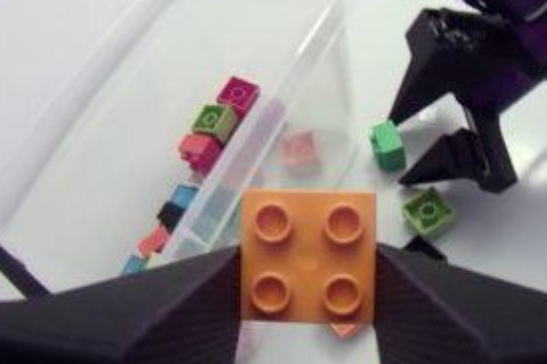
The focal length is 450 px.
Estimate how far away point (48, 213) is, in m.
0.30
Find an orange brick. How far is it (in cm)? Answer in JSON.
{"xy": [309, 237], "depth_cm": 10.1}
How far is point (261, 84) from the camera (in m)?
0.45
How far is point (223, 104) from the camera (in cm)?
42.2
